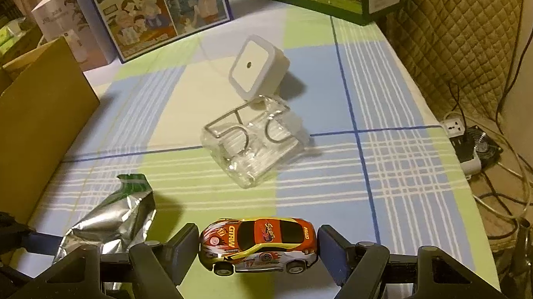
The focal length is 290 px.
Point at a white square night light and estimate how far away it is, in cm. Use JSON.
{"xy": [259, 69], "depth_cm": 28.7}
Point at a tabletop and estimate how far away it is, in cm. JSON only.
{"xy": [395, 172], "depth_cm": 22.5}
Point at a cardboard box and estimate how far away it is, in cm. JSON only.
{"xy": [18, 125], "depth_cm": 25.3}
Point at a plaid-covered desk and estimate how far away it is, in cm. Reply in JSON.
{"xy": [395, 110], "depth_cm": 27.1}
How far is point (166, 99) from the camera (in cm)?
36.1
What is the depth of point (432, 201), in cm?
19.9
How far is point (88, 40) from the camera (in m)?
0.444
